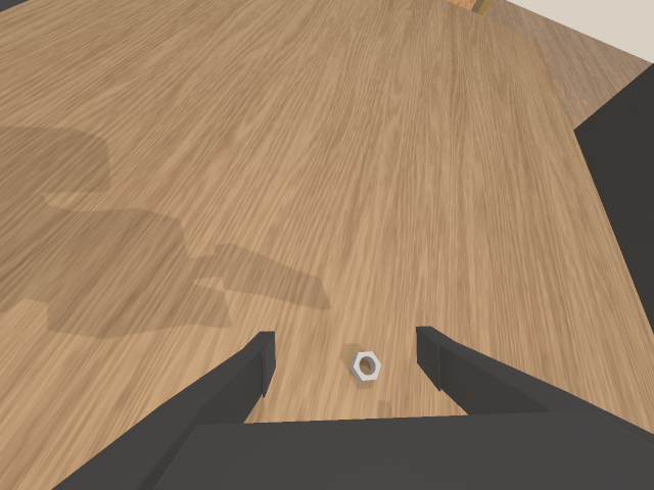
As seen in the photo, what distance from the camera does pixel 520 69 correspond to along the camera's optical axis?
0.477 m

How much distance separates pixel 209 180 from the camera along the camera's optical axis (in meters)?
0.217

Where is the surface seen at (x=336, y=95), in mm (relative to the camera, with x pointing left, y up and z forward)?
(-11, 173, 313)

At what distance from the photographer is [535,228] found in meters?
0.280

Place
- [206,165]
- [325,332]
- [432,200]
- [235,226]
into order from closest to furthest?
[325,332], [235,226], [206,165], [432,200]

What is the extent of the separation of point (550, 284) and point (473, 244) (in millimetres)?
77

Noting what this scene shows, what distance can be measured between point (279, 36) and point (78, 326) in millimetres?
377

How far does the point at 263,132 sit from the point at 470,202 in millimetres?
217

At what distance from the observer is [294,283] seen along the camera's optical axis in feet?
0.627

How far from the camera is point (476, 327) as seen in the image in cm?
20.7

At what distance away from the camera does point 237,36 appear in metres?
0.325

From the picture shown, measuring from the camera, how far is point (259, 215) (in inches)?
8.31

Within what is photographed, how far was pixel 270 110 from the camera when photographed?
0.274 metres

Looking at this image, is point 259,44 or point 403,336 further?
point 259,44

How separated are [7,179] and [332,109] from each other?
270mm

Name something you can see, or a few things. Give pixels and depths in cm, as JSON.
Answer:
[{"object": "nut", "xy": [372, 363], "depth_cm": 17.3}]

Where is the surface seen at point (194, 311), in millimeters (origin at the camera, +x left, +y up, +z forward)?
(82, -41, 167)
